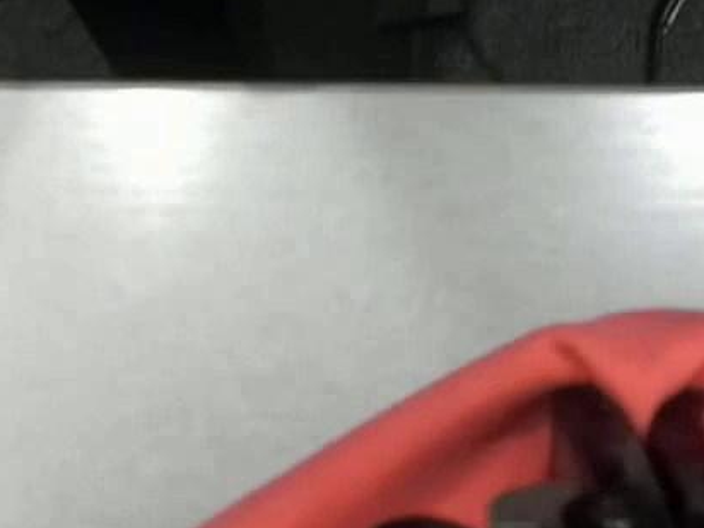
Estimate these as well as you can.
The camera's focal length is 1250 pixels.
Operator: How far from the camera would you say the spot at pixel 357,94 is? Use cm. Round it.
Robot: 31 centimetres.
Operator: Depth to the spot at pixel 574,139, please. Use cm. Round it.
Robot: 30 centimetres.
Operator: Can you estimate how far the spot at pixel 634,214 is from the spot at pixel 202,164? Use cm. Round it.
Robot: 10 centimetres.
Operator: How far away does the spot at pixel 634,214 sit from the point where this was shot? Use cm. Round it.
Robot: 30 centimetres.
Operator: Where along the depth axis is the spot at pixel 539,270, counting from the camera? Use cm. Round it.
Robot: 29 centimetres.
